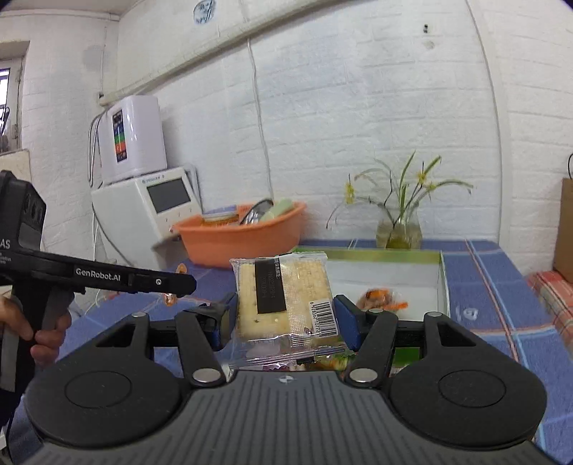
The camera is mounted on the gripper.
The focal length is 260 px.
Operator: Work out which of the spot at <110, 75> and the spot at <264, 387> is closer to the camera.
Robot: Out of the spot at <110, 75> and the spot at <264, 387>, closest to the camera is the spot at <264, 387>.
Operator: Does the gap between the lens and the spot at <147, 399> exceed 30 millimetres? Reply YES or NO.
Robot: YES.
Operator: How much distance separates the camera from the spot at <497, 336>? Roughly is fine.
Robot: The range from the camera to the spot at <497, 336> is 259 millimetres.
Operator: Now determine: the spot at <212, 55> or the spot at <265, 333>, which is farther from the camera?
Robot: Of the spot at <212, 55> and the spot at <265, 333>, the more distant from the viewpoint is the spot at <212, 55>.
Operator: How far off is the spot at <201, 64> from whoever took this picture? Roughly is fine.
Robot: From the viewpoint of this photo, the spot at <201, 64> is 769 millimetres away.
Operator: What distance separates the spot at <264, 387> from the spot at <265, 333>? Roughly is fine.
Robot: A string stretched from the spot at <264, 387> to the spot at <265, 333> would measure 74 millimetres.
